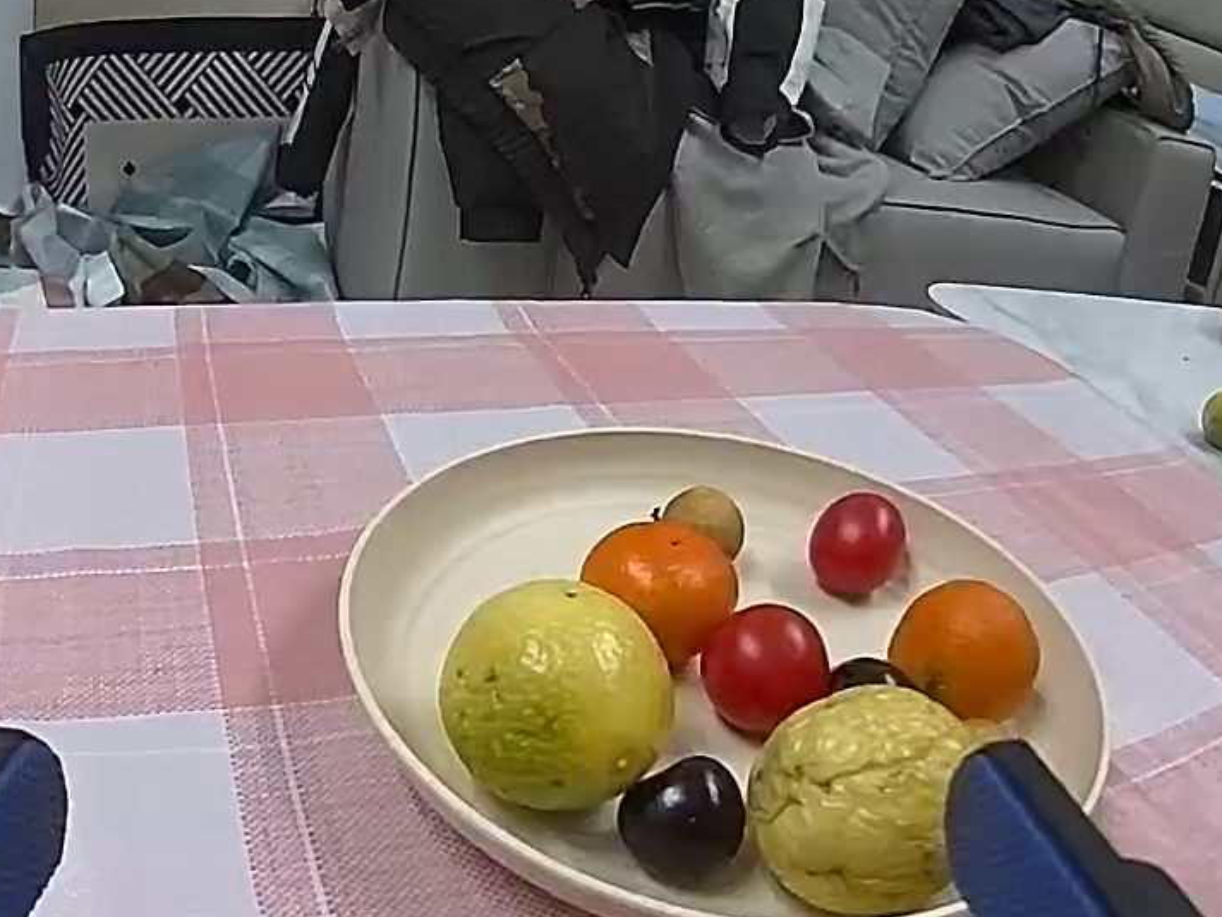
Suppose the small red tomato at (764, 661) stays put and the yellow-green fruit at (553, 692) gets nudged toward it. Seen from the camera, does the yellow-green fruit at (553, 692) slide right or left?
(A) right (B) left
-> A
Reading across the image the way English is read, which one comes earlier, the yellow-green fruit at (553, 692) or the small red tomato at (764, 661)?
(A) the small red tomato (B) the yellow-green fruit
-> B
